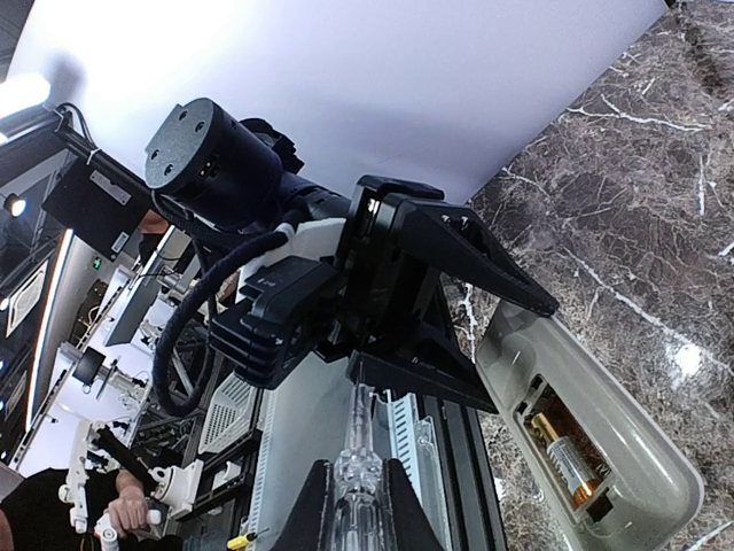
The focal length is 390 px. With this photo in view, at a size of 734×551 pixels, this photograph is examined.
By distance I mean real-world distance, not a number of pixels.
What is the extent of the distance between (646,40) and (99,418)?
393.1 centimetres

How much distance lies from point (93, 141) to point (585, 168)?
2.865 feet

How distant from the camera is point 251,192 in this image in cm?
19.9

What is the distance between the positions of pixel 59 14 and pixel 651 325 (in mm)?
1004

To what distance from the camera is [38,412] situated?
240.3cm

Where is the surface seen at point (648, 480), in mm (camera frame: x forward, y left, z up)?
(80, -83, -58)

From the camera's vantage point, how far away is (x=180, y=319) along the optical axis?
127 mm

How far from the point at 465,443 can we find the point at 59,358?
364.9 cm

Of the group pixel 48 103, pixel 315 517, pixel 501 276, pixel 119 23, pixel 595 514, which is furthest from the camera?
pixel 48 103

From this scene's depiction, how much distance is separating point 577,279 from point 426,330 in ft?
0.87

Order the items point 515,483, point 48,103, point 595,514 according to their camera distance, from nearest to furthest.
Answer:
point 595,514 → point 515,483 → point 48,103

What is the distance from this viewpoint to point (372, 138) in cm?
65.3

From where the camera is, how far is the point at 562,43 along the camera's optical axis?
0.54m

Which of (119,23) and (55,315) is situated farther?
(55,315)

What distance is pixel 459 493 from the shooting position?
0.36 meters

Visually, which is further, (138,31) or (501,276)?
(138,31)

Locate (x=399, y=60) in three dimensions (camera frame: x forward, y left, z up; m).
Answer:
(0.576, -0.071, 0.354)

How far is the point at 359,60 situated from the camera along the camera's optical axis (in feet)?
1.89

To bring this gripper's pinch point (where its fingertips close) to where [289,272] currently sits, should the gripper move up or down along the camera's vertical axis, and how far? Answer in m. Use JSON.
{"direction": "up", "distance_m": 0.053}

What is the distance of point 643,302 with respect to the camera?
30.3cm

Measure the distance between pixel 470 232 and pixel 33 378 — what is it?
5.34 meters

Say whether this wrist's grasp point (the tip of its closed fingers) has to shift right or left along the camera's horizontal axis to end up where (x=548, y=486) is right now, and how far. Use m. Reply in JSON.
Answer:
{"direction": "right", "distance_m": 0.070}

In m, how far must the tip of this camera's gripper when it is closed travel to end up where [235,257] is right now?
0.08

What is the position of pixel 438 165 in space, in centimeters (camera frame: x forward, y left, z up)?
(67.7, -14.8, 19.9)

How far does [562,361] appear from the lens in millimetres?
130

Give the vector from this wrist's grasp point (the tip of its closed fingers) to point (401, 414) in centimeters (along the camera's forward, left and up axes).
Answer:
(39.9, -6.0, -12.9)

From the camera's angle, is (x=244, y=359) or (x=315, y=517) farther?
(x=244, y=359)
